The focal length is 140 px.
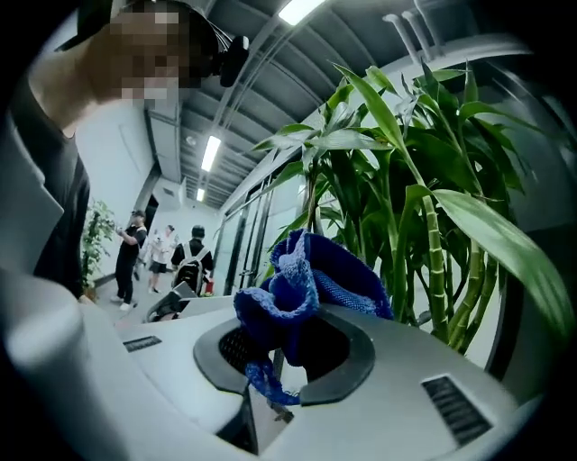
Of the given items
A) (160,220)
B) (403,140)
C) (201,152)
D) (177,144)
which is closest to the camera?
(403,140)

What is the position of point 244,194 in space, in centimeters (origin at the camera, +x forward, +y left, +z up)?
(330.9, 108.1, 91.2)

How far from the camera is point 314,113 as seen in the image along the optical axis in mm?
1817

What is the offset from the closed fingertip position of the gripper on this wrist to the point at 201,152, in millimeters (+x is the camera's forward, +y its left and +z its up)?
(2955, 2326, 2184)

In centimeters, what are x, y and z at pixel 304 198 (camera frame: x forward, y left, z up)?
(152.4, -18.7, 37.0)

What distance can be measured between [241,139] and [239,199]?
5.145 feet

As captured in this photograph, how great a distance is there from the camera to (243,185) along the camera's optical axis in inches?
150.51

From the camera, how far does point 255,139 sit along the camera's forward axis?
261.7cm

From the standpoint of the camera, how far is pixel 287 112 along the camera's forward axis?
6.474 ft

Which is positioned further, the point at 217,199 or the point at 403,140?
the point at 217,199

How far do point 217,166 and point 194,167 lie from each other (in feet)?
3.159

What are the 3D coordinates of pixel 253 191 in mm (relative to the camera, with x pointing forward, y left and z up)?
(3029, 778, 913)

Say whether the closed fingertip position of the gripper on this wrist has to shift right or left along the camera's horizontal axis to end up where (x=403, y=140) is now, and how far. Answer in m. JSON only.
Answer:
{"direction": "right", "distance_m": 0.202}

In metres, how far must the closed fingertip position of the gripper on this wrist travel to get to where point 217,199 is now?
6.202

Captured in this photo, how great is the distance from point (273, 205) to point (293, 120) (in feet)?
5.348

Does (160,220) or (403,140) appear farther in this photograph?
(160,220)

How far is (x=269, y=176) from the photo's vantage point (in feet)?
7.967

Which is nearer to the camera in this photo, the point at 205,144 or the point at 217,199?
the point at 205,144

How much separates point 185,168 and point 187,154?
87.8 cm

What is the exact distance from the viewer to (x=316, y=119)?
1697 mm

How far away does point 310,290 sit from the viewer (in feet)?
0.296

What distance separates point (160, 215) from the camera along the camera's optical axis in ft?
13.985

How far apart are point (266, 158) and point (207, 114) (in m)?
1.575

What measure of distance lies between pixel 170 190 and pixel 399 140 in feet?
18.394

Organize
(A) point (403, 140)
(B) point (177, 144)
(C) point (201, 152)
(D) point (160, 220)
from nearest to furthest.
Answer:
1. (A) point (403, 140)
2. (B) point (177, 144)
3. (C) point (201, 152)
4. (D) point (160, 220)

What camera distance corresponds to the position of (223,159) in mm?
3331
